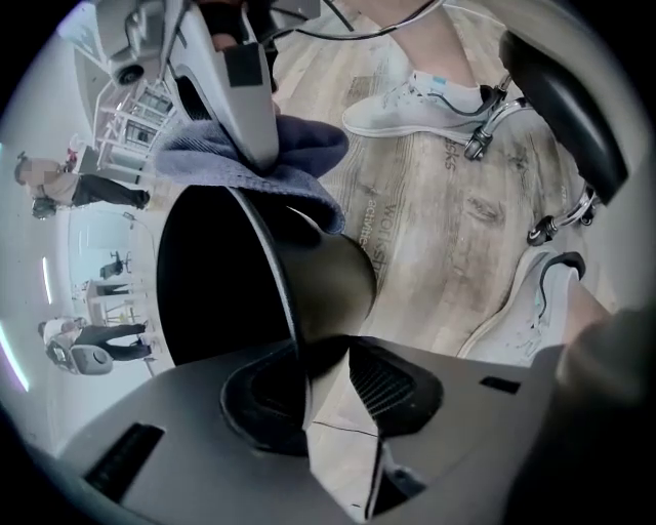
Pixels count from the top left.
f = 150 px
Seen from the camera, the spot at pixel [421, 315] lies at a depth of 25.2 centimetres.
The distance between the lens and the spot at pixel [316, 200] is 9.6 centimetres.
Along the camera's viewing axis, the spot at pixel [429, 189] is 24.3 centimetres out.
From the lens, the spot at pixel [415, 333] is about 25.6 centimetres away.
